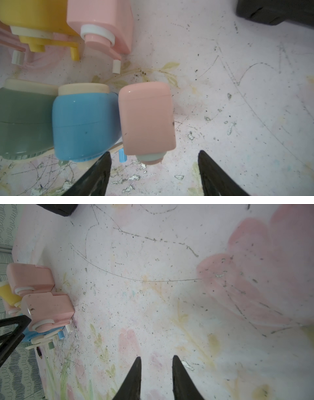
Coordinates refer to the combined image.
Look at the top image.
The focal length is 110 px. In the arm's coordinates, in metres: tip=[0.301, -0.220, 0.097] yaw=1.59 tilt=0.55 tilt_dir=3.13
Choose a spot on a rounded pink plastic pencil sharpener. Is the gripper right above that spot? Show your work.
Rounded pink plastic pencil sharpener: at (146, 117)
Where the gripper would land: (155, 154)
Error right in the picture ≈ -0.008 m
Error up in the picture ≈ 0.032 m
Picture right, in the arm's axes = (cos(yaw), sin(yaw)) = (cos(1.59), sin(1.59)) = (-0.019, 1.000)
Picture up, in the arm's axes = (-sin(yaw), cos(yaw)) = (-1.000, -0.019)
Move = error right × picture right + error up × picture up = -0.008 × (-0.019, 1.000) + 0.032 × (-1.000, -0.019) = (-0.032, -0.009) m
Goal = tip + move = (0.301, -0.220) + (-0.032, -0.009) = (0.269, -0.229) m
Length of the move = √((-0.032)² + (-0.009)²) = 0.033 m
Lined up (within 0.02 m)? 0.033 ≥ 0.02, so no
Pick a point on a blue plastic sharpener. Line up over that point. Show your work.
Blue plastic sharpener: at (85, 122)
Where the gripper would land: (155, 154)
Error right in the picture ≈ -0.062 m
Error up in the picture ≈ 0.027 m
Picture right, in the arm's axes = (cos(yaw), sin(yaw)) = (cos(1.59), sin(1.59)) = (-0.019, 1.000)
Picture up, in the arm's axes = (-sin(yaw), cos(yaw)) = (-1.000, -0.019)
Move = error right × picture right + error up × picture up = -0.062 × (-0.019, 1.000) + 0.027 × (-1.000, -0.019) = (-0.026, -0.063) m
Goal = tip + move = (0.301, -0.220) + (-0.026, -0.063) = (0.275, -0.283) m
Length of the move = √((-0.026)² + (-0.063)²) = 0.068 m
Lined up before moving (within 0.02 m)? 0.068 ≥ 0.02, so no
